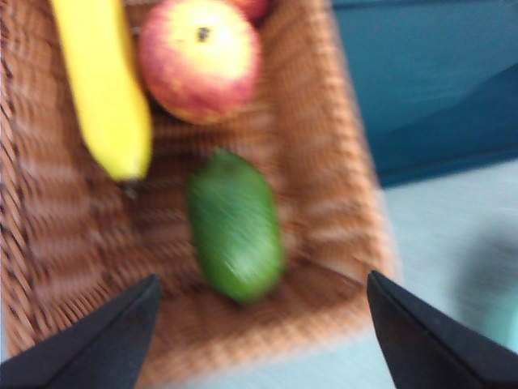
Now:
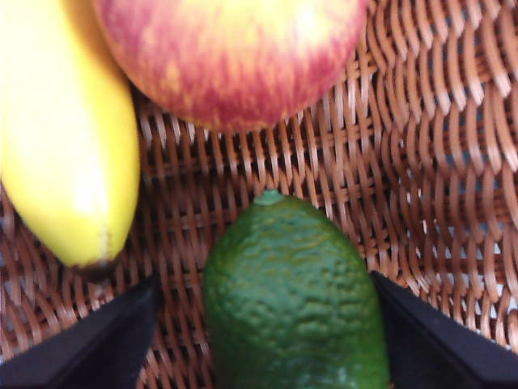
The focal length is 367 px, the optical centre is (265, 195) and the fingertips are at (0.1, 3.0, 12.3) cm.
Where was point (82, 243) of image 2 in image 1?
[126, 167]
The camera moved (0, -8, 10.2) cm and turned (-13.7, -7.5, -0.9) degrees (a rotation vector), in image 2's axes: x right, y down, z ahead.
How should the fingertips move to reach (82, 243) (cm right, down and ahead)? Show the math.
In image 1: (126, 167)
Lens distortion: small
With the camera's turn undone = (126, 167) rotated by (13.7, 7.5, 0.9) degrees = (175, 76)
Disparity in y = 76 - 243 = -167 px
Pixels from centre = 76 - 195 = -119 px
Depth = (focal length · move down - pixels from centre · move ahead) / disparity = (367 · (-8) - (-119) · 10.2) / (-167) = (-2936 - (-1213.8)) / (-167) = -1722.2 / (-167) = 10.3 cm
Right of the camera = (x - centre x) · depth / focal length = (82 - 265) · 10.3 / 367 = -5.1 cm
Down from the camera = (y - centre y) · depth / focal length = (243 - 195) · 10.3 / 367 = 1.3 cm
From the fingertips = (right, down, depth) - fingertips = (-5.1, 1.3, 10.3) - (0.1, 3.0, 12.3) = (-5.2, -1.7, -2.0) cm
If I closed now, would that point be between the fingertips? no
